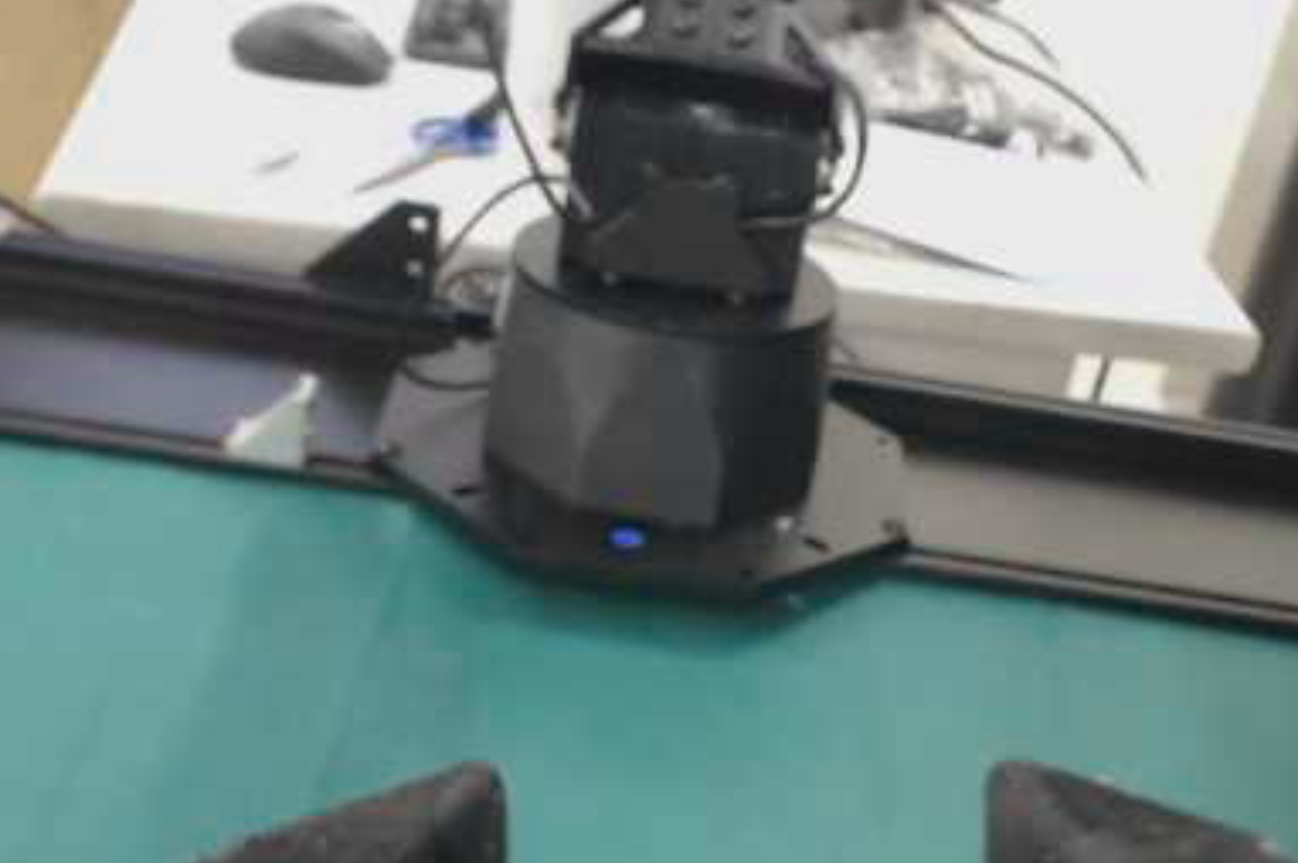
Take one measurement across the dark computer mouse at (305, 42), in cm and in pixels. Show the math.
Actual size ≈ 10.7 cm
Edge pixels: (233, 36), (388, 51)
Apparent size = √((388 - 233)² + (51 - 36)²) = 156 px
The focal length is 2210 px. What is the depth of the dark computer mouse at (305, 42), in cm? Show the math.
Depth = focal length × actual size / apparent size = 2210 × 10.7 / 156 = 151.6 cm
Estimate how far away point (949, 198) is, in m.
1.71
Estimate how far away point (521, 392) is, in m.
0.80
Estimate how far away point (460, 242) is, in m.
1.02
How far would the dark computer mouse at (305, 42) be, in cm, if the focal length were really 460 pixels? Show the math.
Depth = focal length × actual size / apparent size = 460 × 10.7 / 156 = 31.6 cm
